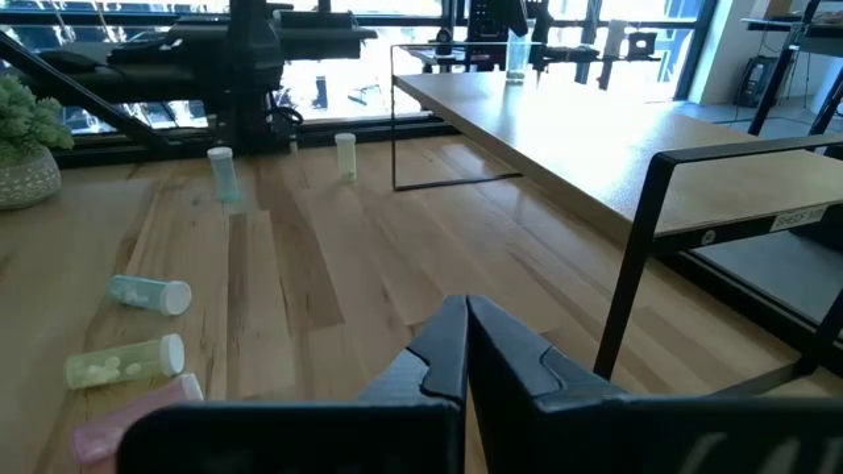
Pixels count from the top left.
Q: Before grasping the pink bottle at (95, 436), does the gripper need to go left?
A) Yes
B) No
A: A
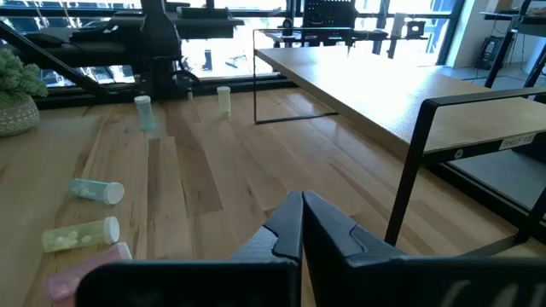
Q: Before grasping the pink bottle at (61, 282), does the gripper need to go left?
A) Yes
B) No
A: A
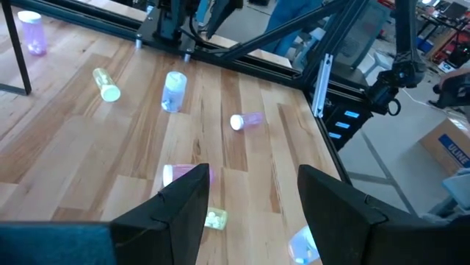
Q: Before grasping the pink bottle at (30, 18), does the gripper need to go left?
A) Yes
B) No
A: A
